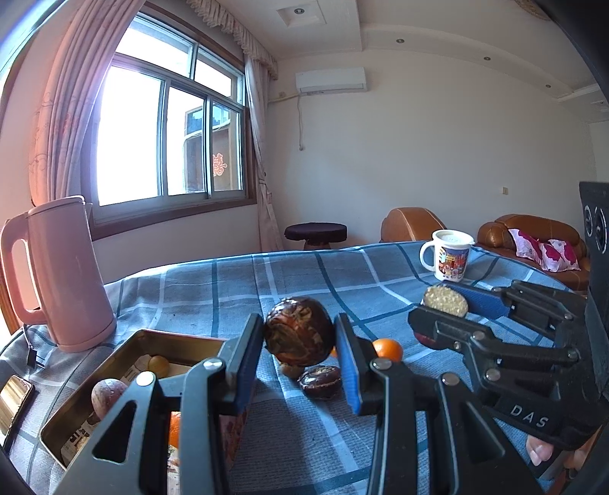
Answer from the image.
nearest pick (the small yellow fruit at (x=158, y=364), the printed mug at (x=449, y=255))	The small yellow fruit.
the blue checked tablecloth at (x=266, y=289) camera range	16.0 inches.
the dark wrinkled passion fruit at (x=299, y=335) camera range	4.2 inches.
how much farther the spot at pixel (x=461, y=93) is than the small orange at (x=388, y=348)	56.9 inches.
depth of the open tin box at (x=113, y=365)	6.7 inches.
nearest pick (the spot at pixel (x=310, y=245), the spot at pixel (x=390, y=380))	The spot at pixel (x=390, y=380).
